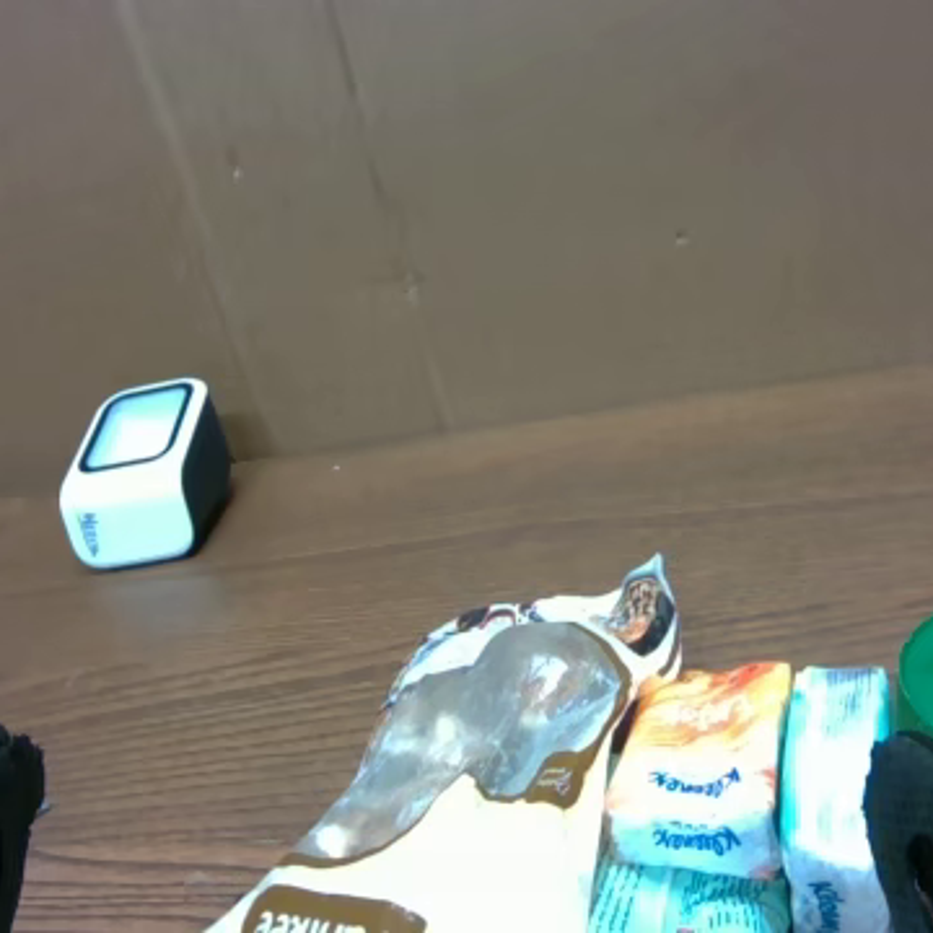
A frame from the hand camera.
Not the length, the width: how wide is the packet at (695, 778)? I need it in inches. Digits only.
1.8
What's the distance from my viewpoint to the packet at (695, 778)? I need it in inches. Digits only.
9.8
